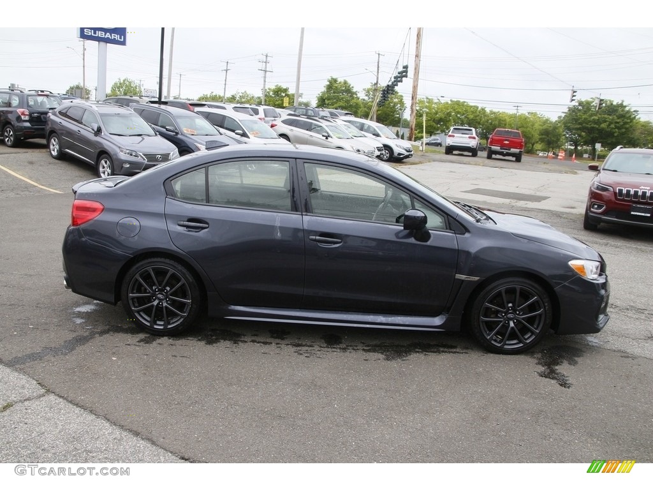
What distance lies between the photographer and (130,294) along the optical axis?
484cm

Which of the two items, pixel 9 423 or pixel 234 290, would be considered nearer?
pixel 9 423

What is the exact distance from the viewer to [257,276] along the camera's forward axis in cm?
472

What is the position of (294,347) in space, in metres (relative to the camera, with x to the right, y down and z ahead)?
(-0.26, 0.84, 4.80)

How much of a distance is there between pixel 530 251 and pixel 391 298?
119 centimetres

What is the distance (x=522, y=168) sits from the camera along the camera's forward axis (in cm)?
3058

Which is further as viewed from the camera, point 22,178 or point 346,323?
point 22,178

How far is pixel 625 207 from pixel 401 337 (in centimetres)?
735

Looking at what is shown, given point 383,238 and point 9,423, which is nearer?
point 9,423

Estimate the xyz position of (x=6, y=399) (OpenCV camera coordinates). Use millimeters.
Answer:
(-2020, 977, 3697)

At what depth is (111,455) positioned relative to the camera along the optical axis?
3.18 meters

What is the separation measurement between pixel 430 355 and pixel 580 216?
10.5 metres

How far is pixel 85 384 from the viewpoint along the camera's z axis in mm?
3961

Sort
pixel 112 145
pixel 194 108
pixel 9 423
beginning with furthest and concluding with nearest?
pixel 194 108
pixel 112 145
pixel 9 423

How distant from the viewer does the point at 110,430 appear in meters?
3.42

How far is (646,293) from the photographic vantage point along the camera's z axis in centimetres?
709

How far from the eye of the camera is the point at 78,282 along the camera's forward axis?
4.92 metres

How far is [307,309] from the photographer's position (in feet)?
15.8

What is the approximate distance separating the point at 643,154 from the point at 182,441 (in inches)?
464

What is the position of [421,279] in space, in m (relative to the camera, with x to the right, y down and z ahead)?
(0.77, 0.28, 4.71)

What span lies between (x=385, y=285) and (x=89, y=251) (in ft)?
8.04

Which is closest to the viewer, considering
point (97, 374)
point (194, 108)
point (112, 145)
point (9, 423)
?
point (9, 423)

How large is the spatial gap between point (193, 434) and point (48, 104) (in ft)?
59.4
